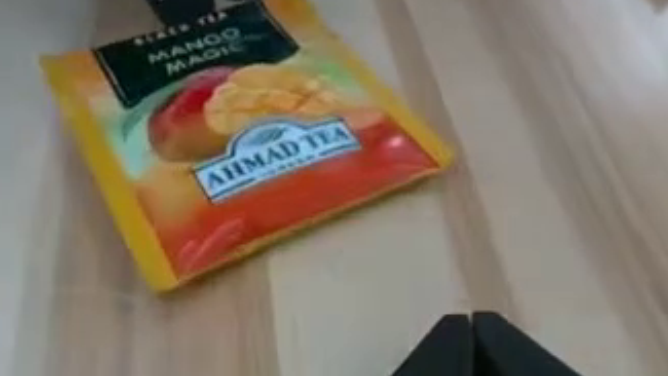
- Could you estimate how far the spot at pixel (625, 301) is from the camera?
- 12.2 centimeters
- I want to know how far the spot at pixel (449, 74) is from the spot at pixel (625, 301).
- 7.4 centimeters
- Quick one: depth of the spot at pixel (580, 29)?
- 18.0 centimeters
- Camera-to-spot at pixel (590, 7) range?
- 18.7 centimeters
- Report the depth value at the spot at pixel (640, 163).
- 14.5 centimeters
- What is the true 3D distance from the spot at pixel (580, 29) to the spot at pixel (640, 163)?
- 5.2 centimeters
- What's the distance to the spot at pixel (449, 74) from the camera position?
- 16.8 centimeters
